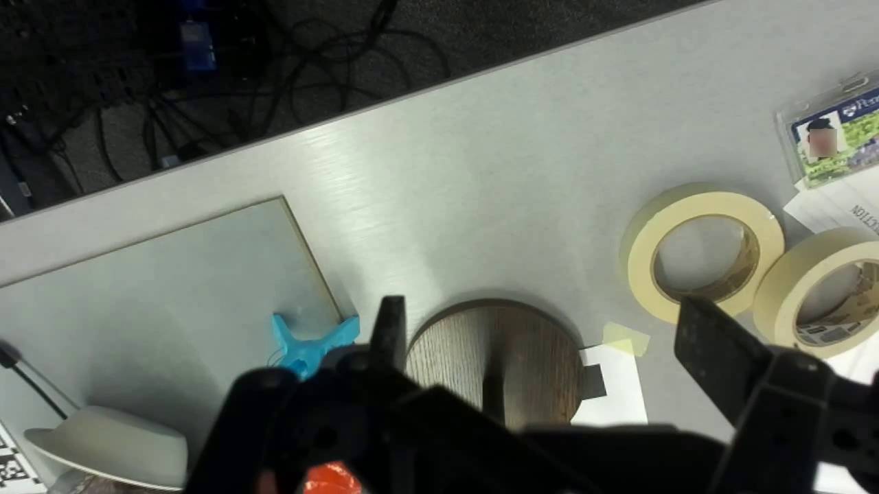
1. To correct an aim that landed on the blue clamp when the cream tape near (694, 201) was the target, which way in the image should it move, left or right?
right
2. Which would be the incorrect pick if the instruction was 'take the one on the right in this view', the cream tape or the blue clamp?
the blue clamp
